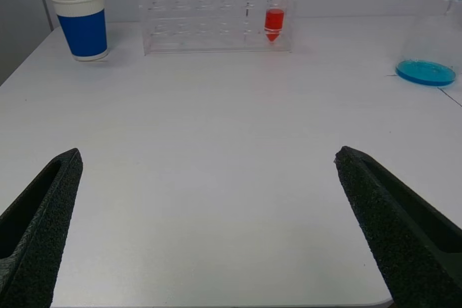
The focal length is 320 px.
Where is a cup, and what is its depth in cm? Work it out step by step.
Pixel: (80, 13)
Edge pixels: (61, 26), (105, 23)
Apparent span = sqrt((105 - 61)^2 + (26 - 23)^2) = 44 px
Actual span: about 6.8 cm
Distance from the camera = focal length * actual span / apparent span = 320 * 6.8 / 44 = 49.5 cm
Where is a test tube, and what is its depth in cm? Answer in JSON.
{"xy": [276, 5], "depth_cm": 51.9}
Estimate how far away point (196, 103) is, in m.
0.416
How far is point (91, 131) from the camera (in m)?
0.377
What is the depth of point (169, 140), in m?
0.358
